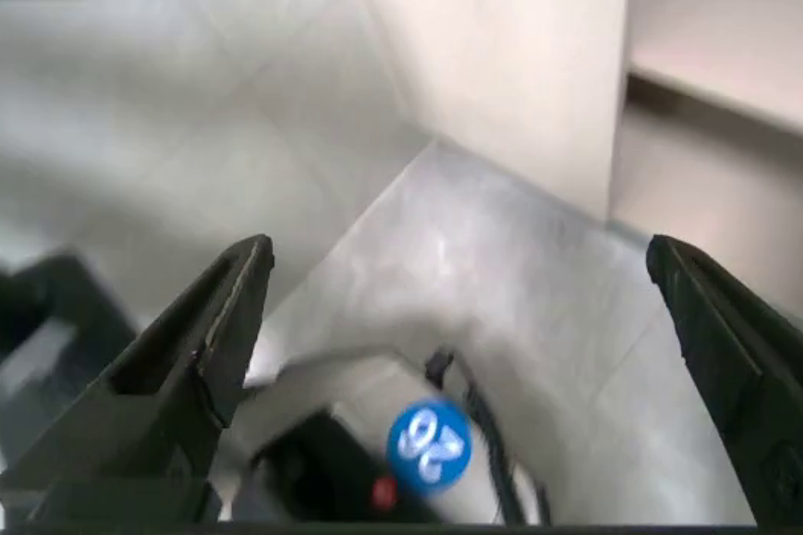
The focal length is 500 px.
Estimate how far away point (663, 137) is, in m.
0.785
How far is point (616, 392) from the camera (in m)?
0.759
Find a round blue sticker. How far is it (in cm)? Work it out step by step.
Pixel: (430, 436)
Edge pixels: (398, 477), (463, 413)
Size in pixels = √((463 - 398)² + (477 - 413)²) = 91 px
Physical size ≈ 10.0 cm
Depth = focal length · physical size / size in pixels = 500 · 10.0 / 91 = 54.9 cm
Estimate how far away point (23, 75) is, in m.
0.519
